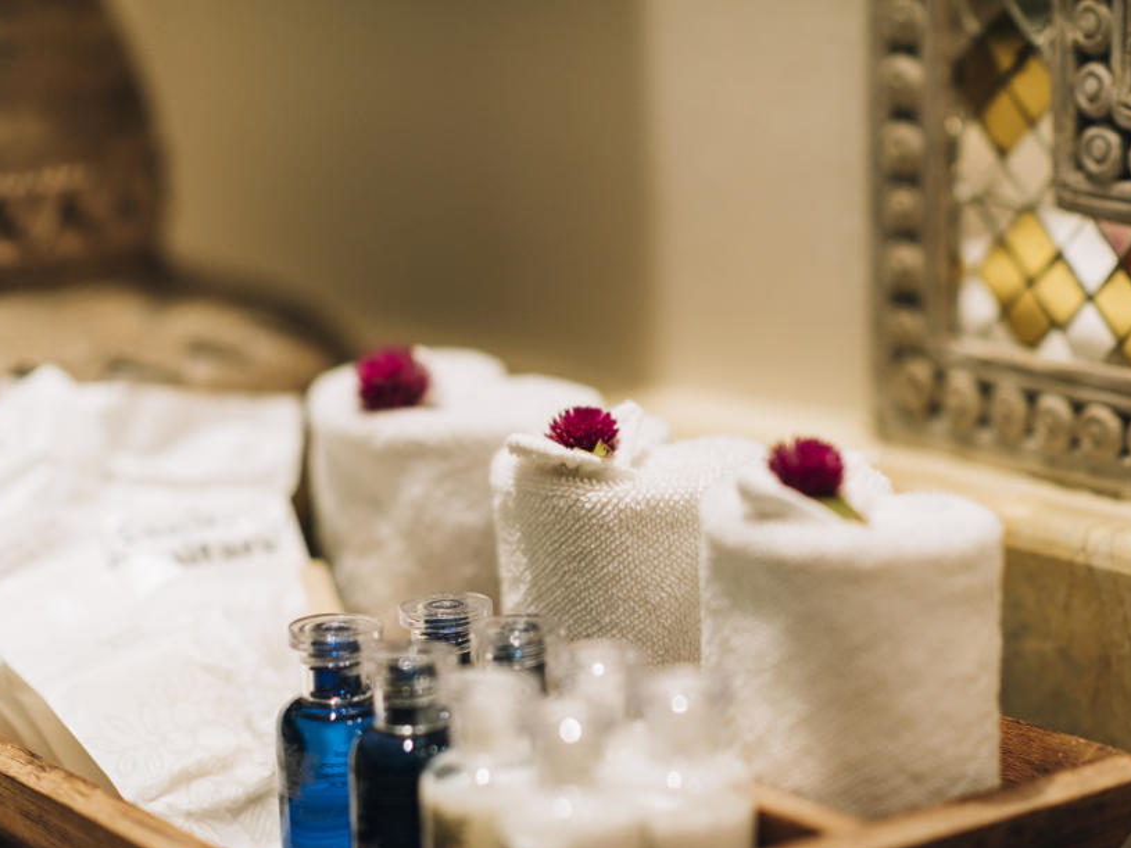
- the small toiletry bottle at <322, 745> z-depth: 27.4in.
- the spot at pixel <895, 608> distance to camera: 24.9in.
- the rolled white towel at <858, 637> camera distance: 24.9in.
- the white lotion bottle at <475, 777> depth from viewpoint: 24.5in.
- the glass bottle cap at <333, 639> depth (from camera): 27.3in.
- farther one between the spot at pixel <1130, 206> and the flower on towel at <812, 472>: The spot at pixel <1130, 206>.
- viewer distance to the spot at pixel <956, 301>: 34.9in.
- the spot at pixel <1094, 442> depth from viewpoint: 32.3in.
